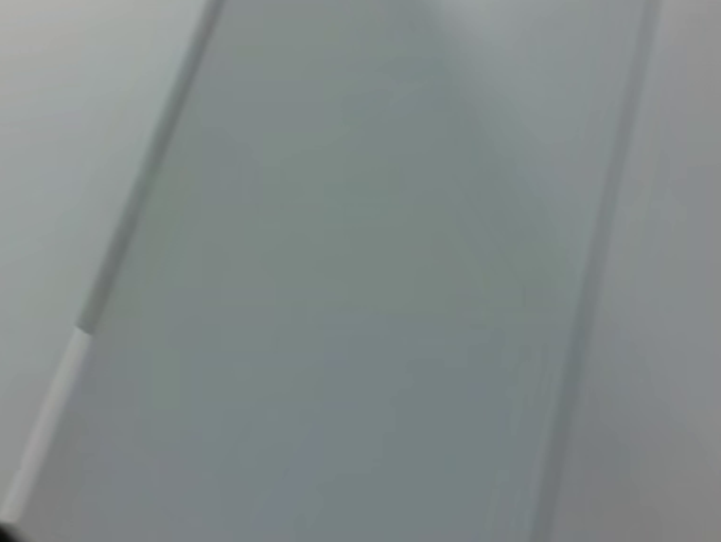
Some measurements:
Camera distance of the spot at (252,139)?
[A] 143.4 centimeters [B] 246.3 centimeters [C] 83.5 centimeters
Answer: [C]
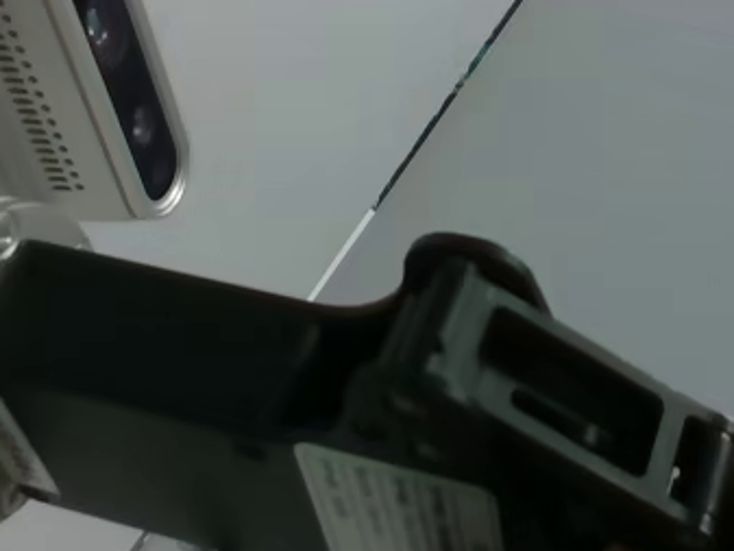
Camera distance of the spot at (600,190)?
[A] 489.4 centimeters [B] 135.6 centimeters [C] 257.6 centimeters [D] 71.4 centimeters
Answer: [D]
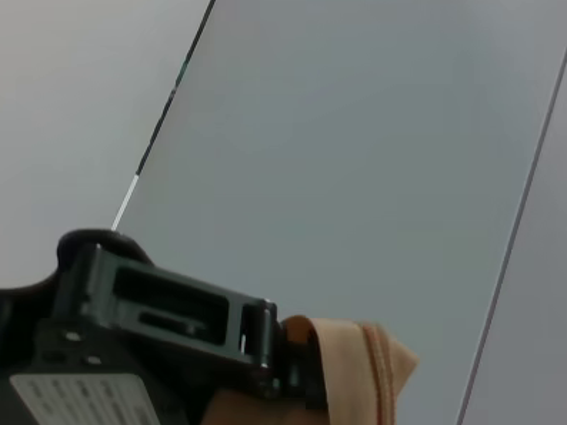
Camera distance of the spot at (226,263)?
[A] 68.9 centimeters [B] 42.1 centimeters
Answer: [A]
